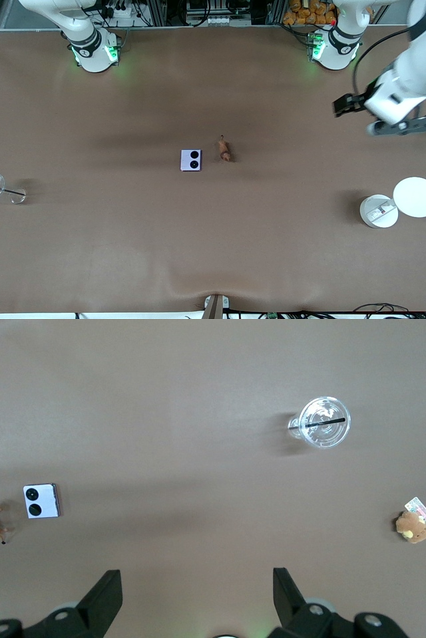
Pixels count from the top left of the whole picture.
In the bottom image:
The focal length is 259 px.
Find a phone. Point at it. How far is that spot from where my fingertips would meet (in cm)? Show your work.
Where the fingertips would meet: pixel (197, 572), depth ≈ 16.4 cm
Phone: pixel (41, 500), depth ≈ 63.5 cm
Forward = object depth − fingertip depth = 63.5 − 16.4 = 47.1 cm
Right of the fingertips ≈ -41.8 cm
Down from the fingertips ≈ -0.7 cm
Straight-line distance = √(forward² + right² + down²) = √(47.1² + (-41.8)² + (-0.7)²) = 63.0 cm
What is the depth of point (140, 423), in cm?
62.2
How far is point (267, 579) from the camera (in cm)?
68.2
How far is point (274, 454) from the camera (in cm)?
63.1
